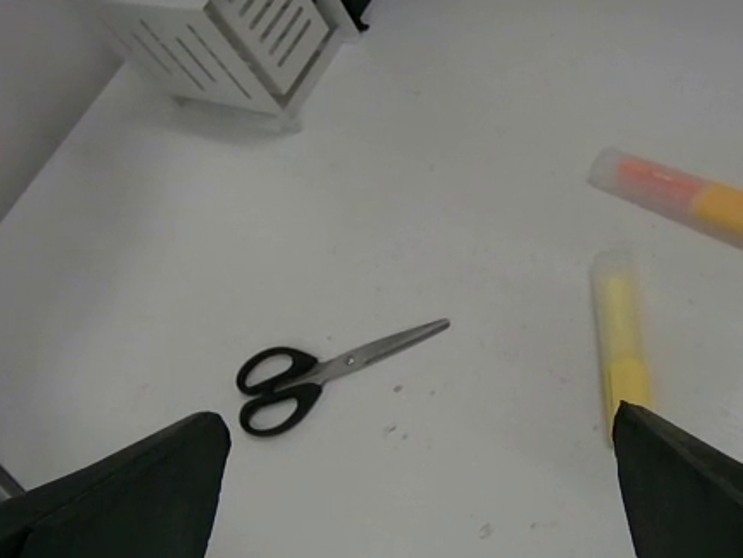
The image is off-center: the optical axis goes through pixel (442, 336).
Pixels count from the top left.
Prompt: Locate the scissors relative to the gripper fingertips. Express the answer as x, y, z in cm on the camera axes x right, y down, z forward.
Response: (-9.2, 1.3, 31.0)

